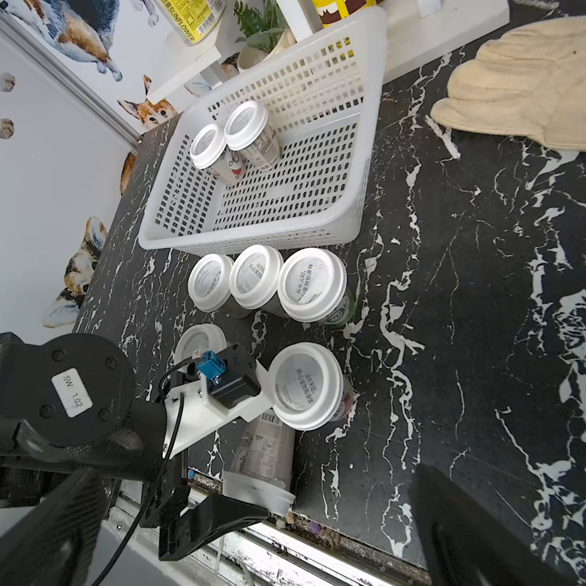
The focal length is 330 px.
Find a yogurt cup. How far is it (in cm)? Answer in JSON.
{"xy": [208, 283], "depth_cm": 42.1}
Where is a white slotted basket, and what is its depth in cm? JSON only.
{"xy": [295, 206], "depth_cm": 46.8}
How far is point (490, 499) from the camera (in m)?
0.249
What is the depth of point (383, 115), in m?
0.438
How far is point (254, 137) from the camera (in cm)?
46.9
